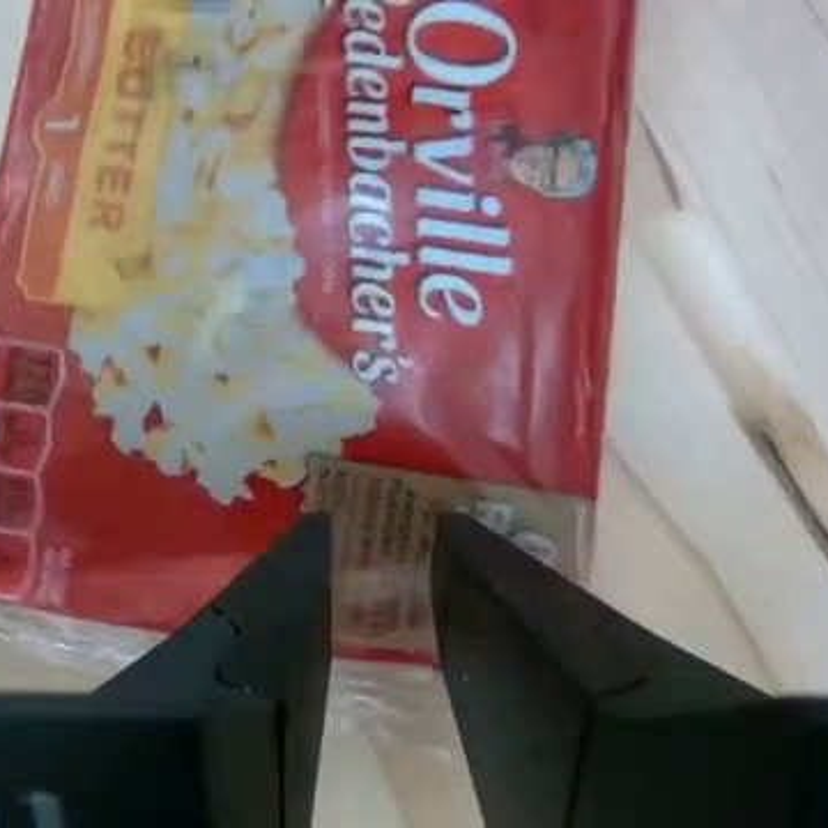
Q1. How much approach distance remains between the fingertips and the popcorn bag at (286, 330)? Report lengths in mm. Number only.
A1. 11

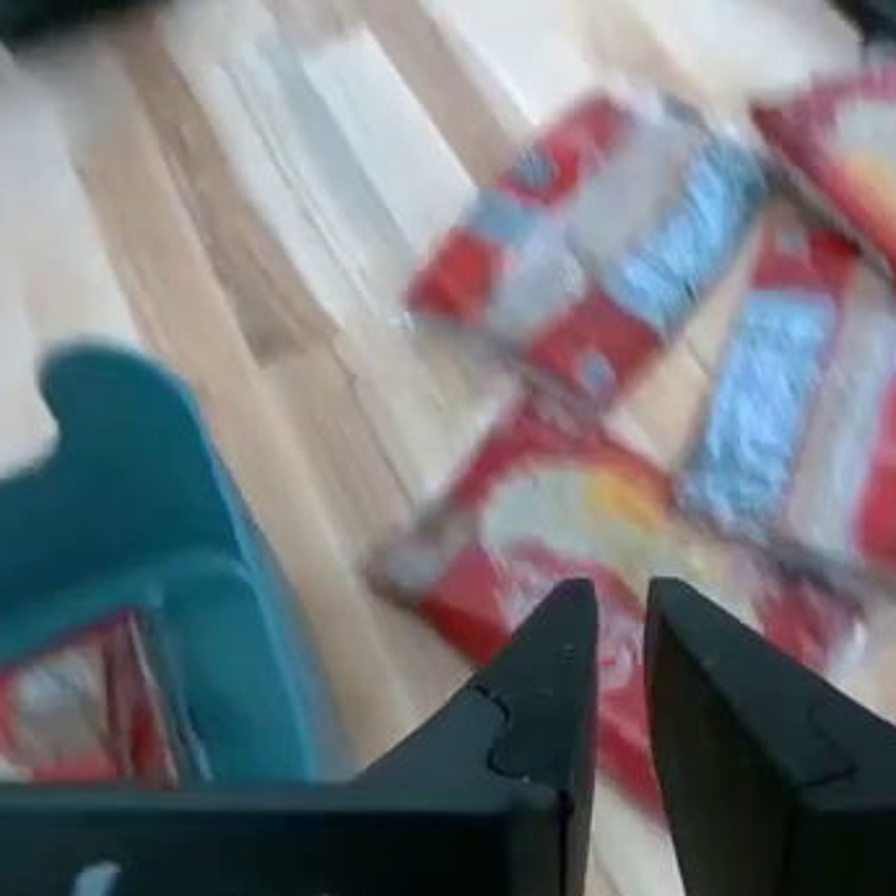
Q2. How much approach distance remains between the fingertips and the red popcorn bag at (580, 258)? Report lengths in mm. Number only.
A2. 303

